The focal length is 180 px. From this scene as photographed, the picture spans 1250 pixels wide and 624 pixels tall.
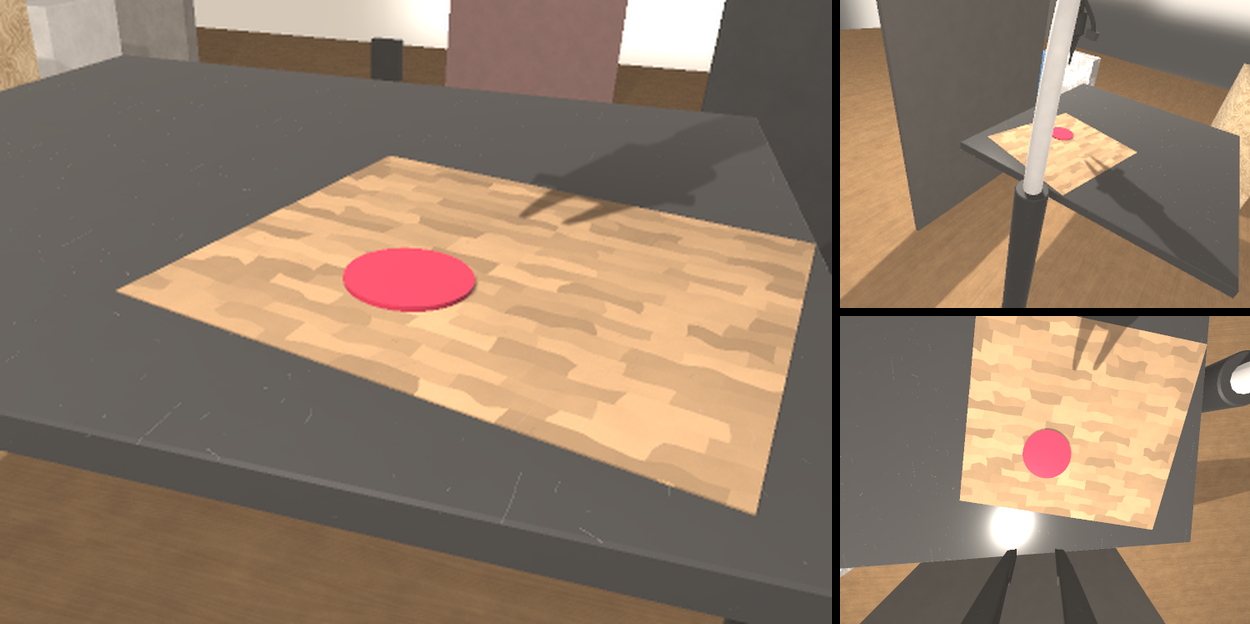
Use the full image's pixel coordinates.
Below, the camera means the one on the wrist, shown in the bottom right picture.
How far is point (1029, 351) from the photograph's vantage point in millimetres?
308

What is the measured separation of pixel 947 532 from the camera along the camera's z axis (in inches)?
14.40

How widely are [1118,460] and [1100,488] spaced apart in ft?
0.209

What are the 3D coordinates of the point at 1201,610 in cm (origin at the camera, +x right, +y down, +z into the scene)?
(105.3, 94.5, 117.1)

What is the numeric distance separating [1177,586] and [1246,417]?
1.086 meters

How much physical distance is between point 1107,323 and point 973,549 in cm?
49.2

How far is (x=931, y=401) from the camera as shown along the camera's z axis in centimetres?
32.2

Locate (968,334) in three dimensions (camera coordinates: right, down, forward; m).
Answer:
(-0.128, -0.228, 0.304)

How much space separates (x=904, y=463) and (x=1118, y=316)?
0.463 m

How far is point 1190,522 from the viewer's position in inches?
14.37

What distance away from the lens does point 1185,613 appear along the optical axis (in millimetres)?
1175

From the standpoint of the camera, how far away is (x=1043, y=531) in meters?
0.367

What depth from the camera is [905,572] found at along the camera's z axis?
1.108 meters

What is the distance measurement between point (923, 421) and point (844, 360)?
0.512 ft

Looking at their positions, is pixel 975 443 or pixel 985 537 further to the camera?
pixel 985 537

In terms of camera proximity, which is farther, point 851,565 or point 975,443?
point 851,565

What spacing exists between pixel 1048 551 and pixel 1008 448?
228 mm

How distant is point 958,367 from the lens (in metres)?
0.313

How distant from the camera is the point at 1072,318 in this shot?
29.9cm

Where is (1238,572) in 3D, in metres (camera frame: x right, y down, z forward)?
(1.250, 0.666, 1.123)
